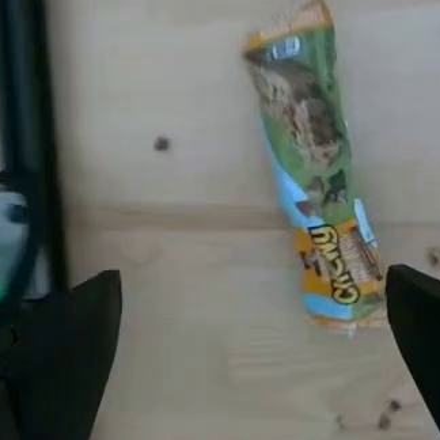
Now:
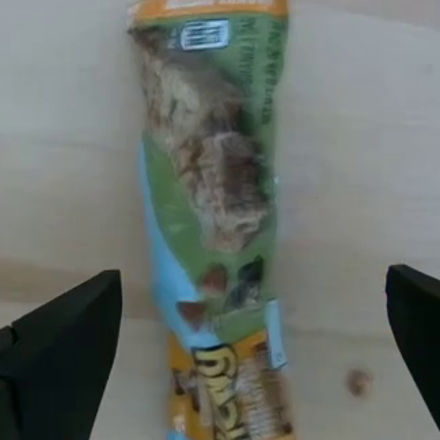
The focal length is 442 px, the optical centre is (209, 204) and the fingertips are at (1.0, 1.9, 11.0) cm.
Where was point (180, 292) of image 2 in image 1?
[296, 196]
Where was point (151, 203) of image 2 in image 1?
[271, 149]
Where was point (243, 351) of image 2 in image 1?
[342, 230]
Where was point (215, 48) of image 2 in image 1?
[293, 53]
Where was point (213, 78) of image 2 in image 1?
[295, 70]
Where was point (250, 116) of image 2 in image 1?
[321, 87]
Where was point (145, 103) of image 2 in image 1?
[259, 94]
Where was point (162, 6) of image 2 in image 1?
[260, 37]
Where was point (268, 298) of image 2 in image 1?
[353, 197]
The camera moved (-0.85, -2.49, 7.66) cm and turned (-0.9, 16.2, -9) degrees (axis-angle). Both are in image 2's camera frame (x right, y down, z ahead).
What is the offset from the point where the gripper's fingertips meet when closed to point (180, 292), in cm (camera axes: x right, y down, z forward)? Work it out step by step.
Match in image 1: (296, 196)
Lens distortion: small
With the camera's turn undone = (296, 196) rotated by (0.9, -16.2, 9) degrees = (171, 193)
Disparity in y = 193 - 292 = -99 px
Pixels from centre = 193 - 204 = -11 px
Depth = (focal length * move down - pixels from centre * move ahead) / disparity = (442 * (-2.49) - (-11) * 7.66) / (-99) = (-1100.58 - (-84.26)) / (-99) = -1016.32 / (-99) = 10.3 cm
Right of the camera = (x - centre x) * depth / focal length = (180 - 209) * 10.3 / 442 = -0.7 cm
Down from the camera = (y - centre y) * depth / focal length = (292 - 204) * 10.3 / 442 = 2.1 cm
From the fingertips = (right, down, depth) - fingertips = (-0.7, 2.1, 10.3) - (1.0, 1.9, 11.0) = (-1.7, 0.2, -0.7) cm
Is that point where the fingertips would close? yes
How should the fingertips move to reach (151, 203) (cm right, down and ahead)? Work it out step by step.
Match in image 1: (271, 149)
Lens distortion: small
With the camera's turn undone = (271, 149) rotated by (0.9, -16.2, 9) degrees = (154, 143)
Disparity in y = 143 - 203 = -60 px
Pixels from centre = 143 - 204 = -61 px
Depth = (focal length * move down - pixels from centre * move ahead) / disparity = (442 * (-2.49) - (-61) * 7.66) / (-60) = (-1100.58 - (-467.26)) / (-60) = -633.32 / (-60) = 10.6 cm
Right of the camera = (x - centre x) * depth / focal length = (151 - 209) * 10.6 / 442 = -1.4 cm
Down from the camera = (y - centre y) * depth / focal length = (203 - 204) * 10.6 / 442 = 0.0 cm
From the fingertips = (right, down, depth) - fingertips = (-1.4, 0.0, 10.6) - (1.0, 1.9, 11.0) = (-2.4, -1.9, -0.4) cm
Is that point where the fingertips would close? no
